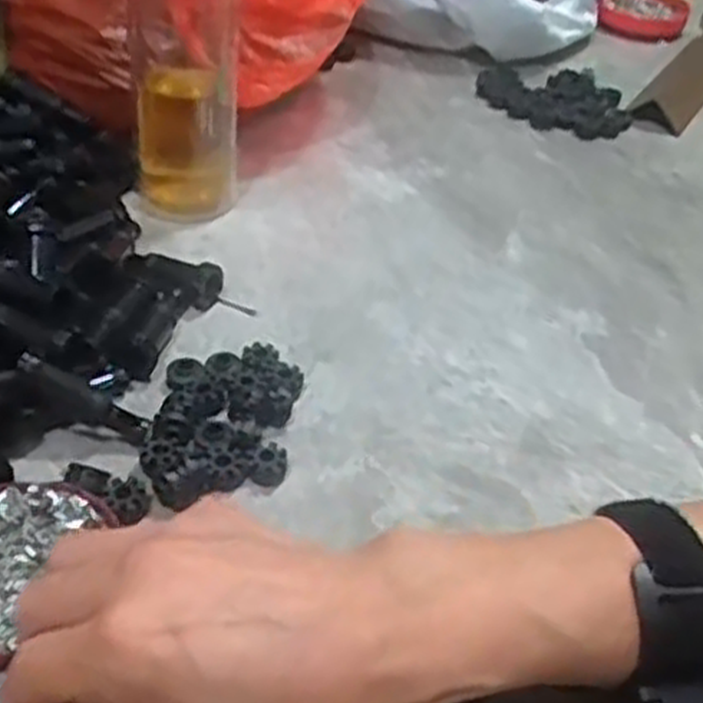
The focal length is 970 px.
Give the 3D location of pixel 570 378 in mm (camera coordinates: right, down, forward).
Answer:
(116, 14, 515)

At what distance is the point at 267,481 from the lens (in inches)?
17.18

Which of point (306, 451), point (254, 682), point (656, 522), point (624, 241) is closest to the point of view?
point (254, 682)

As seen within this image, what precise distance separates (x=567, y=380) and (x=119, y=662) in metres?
0.303

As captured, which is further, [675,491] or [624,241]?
[624,241]

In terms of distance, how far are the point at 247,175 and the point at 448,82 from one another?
227 millimetres

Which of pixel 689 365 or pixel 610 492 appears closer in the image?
pixel 610 492

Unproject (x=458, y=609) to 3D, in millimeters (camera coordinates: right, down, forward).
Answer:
(32, 78, 299)

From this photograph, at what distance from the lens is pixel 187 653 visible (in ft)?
0.931

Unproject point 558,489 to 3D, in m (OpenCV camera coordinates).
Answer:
(0.096, 0.064, 0.456)

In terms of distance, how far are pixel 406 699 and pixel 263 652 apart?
4.6 cm

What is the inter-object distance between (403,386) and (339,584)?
202 millimetres

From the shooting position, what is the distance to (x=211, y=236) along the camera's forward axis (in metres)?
0.590

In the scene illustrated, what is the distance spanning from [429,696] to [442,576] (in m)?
0.035

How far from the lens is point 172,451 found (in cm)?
43.3

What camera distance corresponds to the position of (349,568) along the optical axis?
0.314m

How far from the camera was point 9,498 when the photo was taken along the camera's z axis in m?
0.407

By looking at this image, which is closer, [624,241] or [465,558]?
[465,558]

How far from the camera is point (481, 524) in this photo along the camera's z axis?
439mm

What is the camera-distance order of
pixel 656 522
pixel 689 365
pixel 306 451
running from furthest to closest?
pixel 689 365
pixel 306 451
pixel 656 522

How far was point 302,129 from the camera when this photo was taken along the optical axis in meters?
0.691

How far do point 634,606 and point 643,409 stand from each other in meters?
0.213

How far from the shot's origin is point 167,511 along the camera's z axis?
16.59 inches
